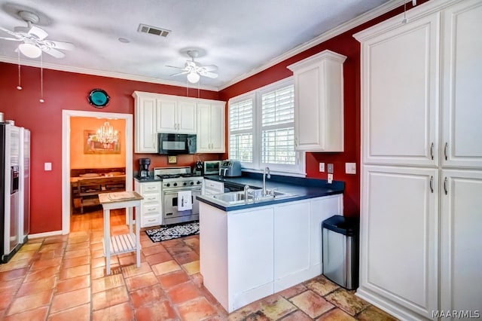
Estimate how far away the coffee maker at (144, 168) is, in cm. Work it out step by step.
Endpoints: (144, 158), (145, 178)
Real size ≈ 36.9 cm
Apparent size = sqrt((145 - 144)^2 + (178 - 158)^2) = 20 px
Focal length ≈ 250 px
Depth = focal length * real size / apparent size = 250 * 36.9 / 20 = 461.2 cm
